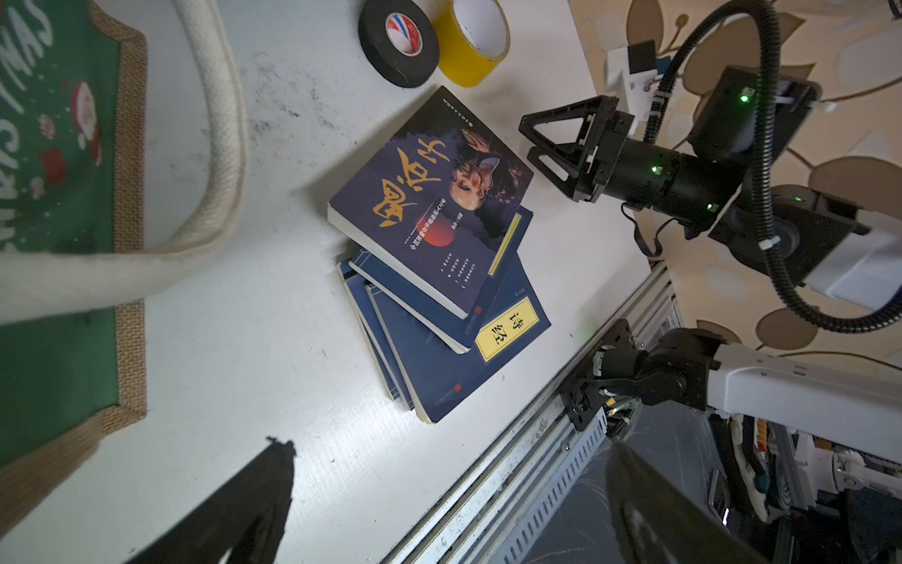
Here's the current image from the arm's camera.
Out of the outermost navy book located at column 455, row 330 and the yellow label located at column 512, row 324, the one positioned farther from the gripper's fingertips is the yellow label.
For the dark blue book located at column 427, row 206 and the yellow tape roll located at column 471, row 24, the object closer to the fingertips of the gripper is the dark blue book.
